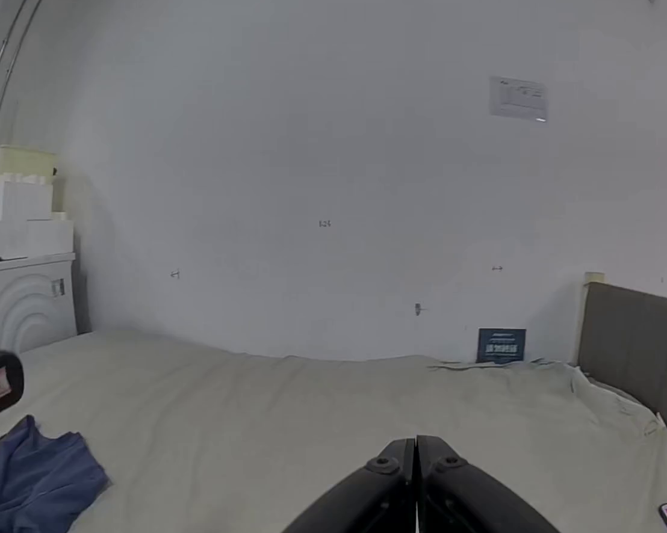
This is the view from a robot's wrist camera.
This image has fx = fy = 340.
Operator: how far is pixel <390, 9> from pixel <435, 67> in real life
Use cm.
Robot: 33.2
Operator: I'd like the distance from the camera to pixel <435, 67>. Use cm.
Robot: 108.2
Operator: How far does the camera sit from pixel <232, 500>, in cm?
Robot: 44.5
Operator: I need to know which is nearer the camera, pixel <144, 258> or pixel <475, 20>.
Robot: pixel <475, 20>
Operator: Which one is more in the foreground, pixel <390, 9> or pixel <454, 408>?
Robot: pixel <454, 408>
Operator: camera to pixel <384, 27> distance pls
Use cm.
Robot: 111.4
